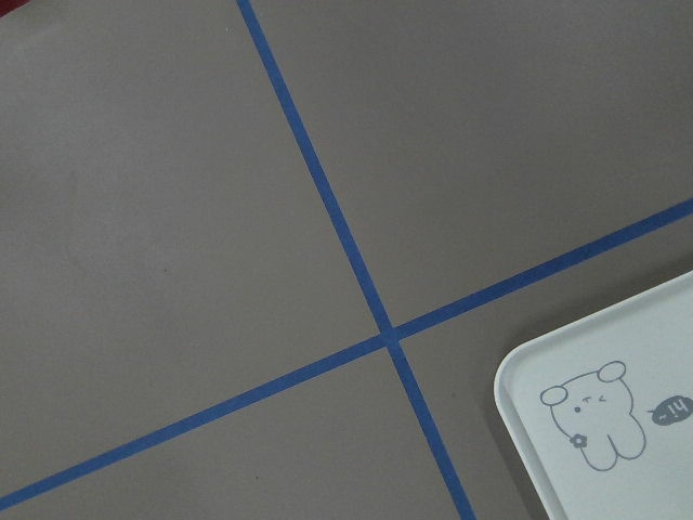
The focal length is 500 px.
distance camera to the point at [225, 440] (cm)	38.3
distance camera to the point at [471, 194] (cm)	36.8
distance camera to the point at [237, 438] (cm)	38.1
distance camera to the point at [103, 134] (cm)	42.4
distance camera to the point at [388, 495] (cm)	35.9
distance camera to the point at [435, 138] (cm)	37.6
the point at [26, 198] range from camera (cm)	43.2
